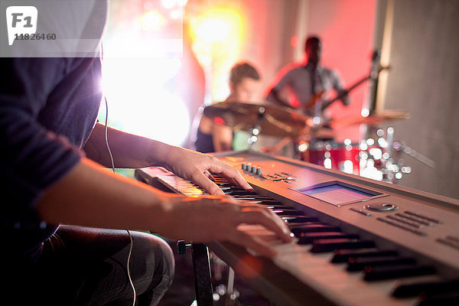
Q: For a two-finger grasp, how wide is the piano key at pixel (377,262) (cm)?
A: ~0.9 cm.
Q: Quick one: depth of the black piano key at pixel (396,271) (cm)?
A: ~53.3 cm.
Q: Checking: how far is the piano key at pixel (377,262) from my camera right now (cm)?
A: ~54.7 cm.
